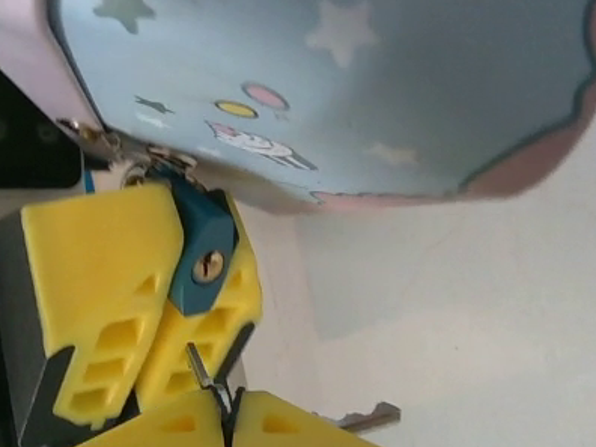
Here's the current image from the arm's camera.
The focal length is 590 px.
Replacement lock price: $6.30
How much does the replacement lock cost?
The replacement lock costs $6.30.
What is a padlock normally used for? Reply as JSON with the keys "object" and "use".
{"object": "padlock", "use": "securing something shut so that it cannot be opened without a key or code"}
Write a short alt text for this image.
Yellow gripper fingers near a teal lock, beneath a pastel surface decorated with stars and a cartoon character.
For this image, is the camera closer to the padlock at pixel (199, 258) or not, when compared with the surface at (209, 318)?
yes
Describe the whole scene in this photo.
Yellow gripper fingers reach in from the left and bottom of the view, with metal pieces showing near the bottom ones. A dark teal lock with a brass-coloured keyhole sits beside the fingers on the left, and a pale blue surface with pink edging, stars and a cartoon character fills the top. The rest of the background is a plain whitish surface.
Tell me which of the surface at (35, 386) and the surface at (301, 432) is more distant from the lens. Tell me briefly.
The surface at (35, 386) is more distant.
